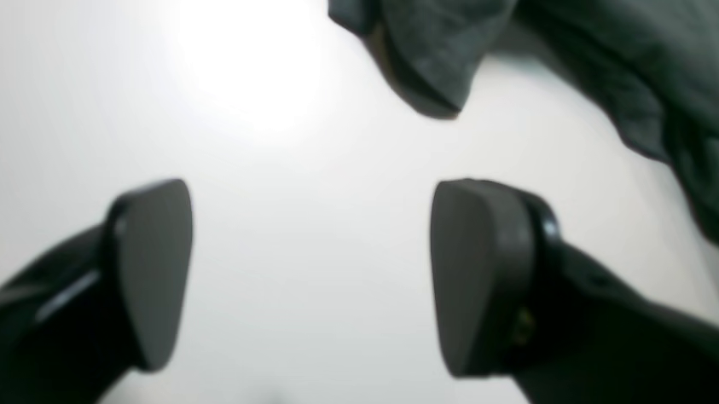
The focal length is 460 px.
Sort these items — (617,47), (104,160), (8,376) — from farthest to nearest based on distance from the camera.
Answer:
(617,47)
(104,160)
(8,376)

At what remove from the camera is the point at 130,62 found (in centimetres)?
20.1

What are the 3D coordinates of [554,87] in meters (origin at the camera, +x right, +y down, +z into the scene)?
(0.109, -0.064, 0.278)

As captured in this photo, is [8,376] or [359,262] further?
[359,262]

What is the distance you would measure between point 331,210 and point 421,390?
0.315ft

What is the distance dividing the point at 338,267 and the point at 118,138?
0.112 meters

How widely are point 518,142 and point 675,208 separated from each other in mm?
112

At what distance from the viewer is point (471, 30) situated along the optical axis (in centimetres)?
21.6

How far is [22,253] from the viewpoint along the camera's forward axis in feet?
0.566

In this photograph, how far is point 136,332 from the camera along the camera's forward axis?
0.260 ft

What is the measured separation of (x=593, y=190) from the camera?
0.274 meters

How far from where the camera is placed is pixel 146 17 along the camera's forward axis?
0.678 feet

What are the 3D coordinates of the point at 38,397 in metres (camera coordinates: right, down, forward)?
(-0.047, 0.029, 0.062)

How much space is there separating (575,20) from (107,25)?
23.2 centimetres

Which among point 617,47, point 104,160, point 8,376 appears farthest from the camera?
point 617,47

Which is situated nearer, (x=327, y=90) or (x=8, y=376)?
(x=8, y=376)

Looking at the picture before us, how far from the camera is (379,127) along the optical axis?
9.30 inches

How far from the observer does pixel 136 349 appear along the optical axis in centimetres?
8.2

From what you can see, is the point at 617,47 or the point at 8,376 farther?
the point at 617,47

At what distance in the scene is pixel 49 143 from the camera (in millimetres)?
183

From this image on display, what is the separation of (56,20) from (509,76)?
22.5 centimetres

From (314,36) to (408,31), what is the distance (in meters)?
0.048

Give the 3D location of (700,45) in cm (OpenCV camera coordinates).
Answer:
(17.8, -8.1, 26.5)
